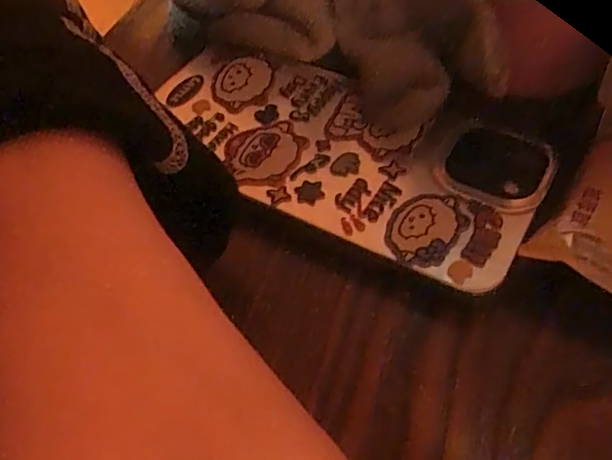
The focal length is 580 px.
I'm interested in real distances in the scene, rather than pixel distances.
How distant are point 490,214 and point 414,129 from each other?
0.040 m

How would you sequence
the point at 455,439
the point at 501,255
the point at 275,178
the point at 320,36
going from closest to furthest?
1. the point at 455,439
2. the point at 501,255
3. the point at 275,178
4. the point at 320,36

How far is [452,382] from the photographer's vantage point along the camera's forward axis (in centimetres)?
15.9

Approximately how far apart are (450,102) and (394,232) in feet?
0.174

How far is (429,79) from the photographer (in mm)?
195

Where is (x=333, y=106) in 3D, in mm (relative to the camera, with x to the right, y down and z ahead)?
(10, -45, 211)

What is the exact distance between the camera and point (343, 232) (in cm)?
17.7

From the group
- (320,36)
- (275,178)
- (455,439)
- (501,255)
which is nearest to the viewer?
(455,439)

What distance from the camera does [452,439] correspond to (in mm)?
150

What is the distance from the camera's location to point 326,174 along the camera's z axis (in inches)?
7.59

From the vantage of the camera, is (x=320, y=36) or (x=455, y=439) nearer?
(x=455, y=439)

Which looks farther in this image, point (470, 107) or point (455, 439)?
point (470, 107)

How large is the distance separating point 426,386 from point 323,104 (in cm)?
10.7

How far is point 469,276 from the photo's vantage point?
0.167 metres

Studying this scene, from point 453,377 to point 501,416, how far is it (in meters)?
0.015

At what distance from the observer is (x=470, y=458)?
0.482 feet

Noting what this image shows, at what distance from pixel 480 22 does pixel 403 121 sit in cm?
3.9

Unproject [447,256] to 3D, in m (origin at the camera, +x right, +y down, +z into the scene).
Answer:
(0.042, 0.008, 0.171)

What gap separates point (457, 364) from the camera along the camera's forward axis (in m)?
0.161

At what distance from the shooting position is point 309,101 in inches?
8.34

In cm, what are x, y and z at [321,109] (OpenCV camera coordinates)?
(0.6, -4.4, 21.1)

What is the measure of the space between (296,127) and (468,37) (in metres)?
0.064

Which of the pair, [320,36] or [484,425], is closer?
[484,425]
